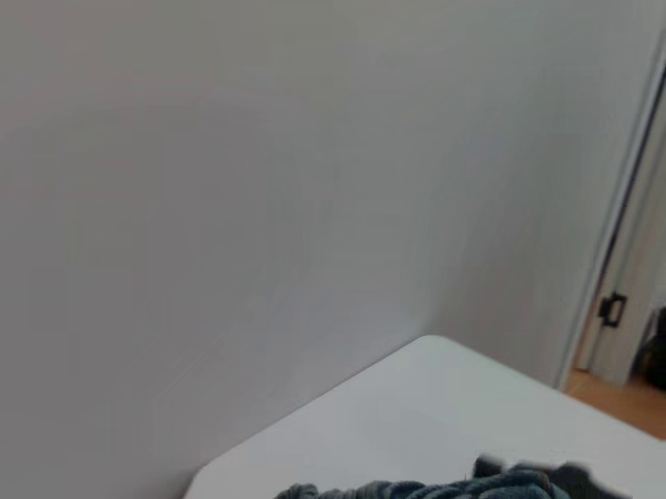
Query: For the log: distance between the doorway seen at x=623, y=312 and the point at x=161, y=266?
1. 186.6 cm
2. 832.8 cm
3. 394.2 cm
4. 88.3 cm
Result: 1
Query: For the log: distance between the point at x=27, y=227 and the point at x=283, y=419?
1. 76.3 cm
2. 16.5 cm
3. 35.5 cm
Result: 3
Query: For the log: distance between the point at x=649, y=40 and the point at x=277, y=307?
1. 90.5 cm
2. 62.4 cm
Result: 1
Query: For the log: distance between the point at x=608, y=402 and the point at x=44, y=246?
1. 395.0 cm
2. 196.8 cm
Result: 2
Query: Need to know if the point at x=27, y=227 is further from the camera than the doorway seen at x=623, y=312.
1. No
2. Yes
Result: 1
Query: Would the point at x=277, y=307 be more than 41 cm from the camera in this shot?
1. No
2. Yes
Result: 2
